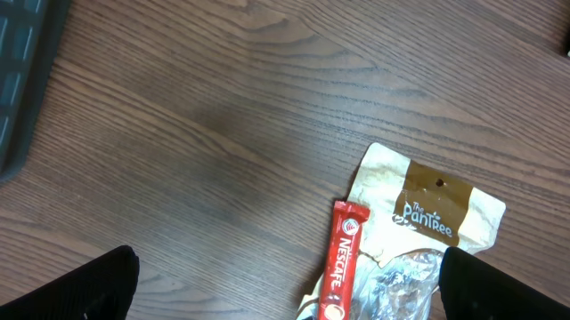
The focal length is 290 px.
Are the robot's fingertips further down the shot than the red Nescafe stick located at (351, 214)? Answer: Yes.
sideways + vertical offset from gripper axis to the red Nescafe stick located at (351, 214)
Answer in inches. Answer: The sideways and vertical offset from the gripper's axis to the red Nescafe stick located at (351, 214) is 2.5 inches right and 3.8 inches down.
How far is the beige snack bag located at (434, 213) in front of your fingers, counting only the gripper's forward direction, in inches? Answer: Still 6.2 inches.
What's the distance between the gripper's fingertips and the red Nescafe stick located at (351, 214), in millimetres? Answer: About 192 millimetres.
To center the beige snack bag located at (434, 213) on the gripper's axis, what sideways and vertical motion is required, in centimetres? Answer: Aligning the claw with the beige snack bag located at (434, 213) in the tool frame takes 14.3 centimetres right and 9.6 centimetres down.
